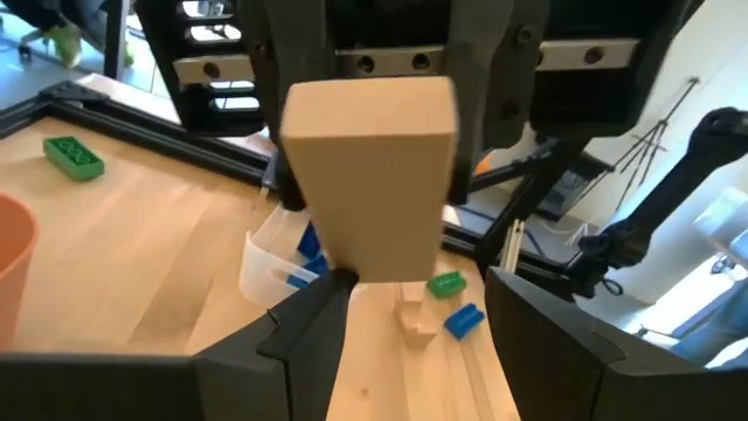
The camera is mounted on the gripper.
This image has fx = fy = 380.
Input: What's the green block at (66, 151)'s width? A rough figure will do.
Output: 4 centimeters
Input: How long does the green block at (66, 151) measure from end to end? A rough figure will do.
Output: 7 centimeters
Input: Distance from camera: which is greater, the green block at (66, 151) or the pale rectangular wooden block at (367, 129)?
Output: The green block
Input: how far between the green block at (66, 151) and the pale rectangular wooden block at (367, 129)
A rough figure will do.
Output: 56 centimeters
